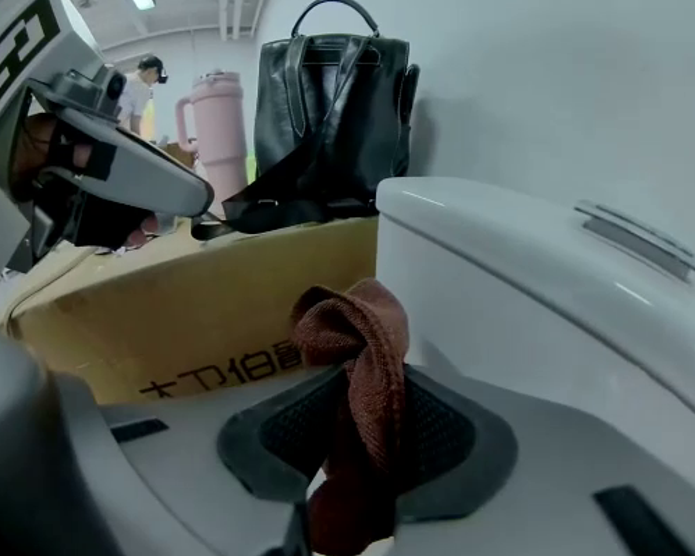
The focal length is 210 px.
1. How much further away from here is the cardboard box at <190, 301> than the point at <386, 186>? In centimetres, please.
The cardboard box at <190, 301> sits 8.7 cm further back.
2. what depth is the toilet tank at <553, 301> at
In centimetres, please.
6.5 cm, roughly.
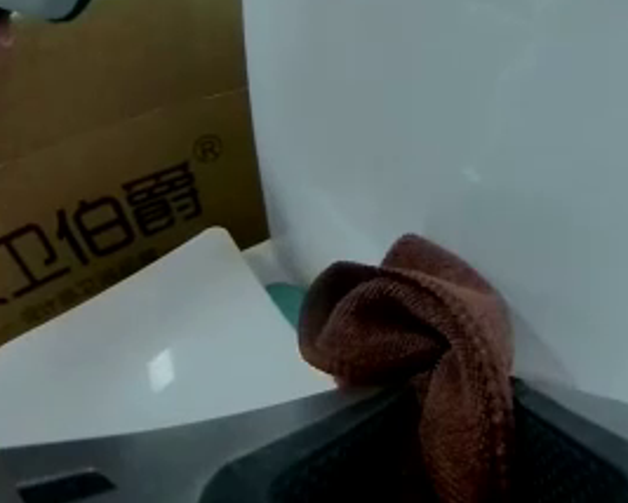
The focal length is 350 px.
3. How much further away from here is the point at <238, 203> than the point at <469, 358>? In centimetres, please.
The point at <238, 203> sits 38.8 cm further back.
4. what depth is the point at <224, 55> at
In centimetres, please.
35.3 cm, roughly.
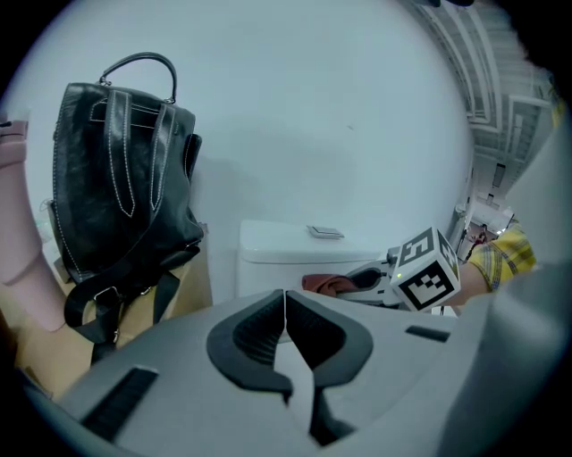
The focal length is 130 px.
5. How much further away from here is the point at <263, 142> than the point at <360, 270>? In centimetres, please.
The point at <263, 142> sits 8.8 cm further back.
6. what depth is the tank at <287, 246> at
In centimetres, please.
22.6 cm, roughly.
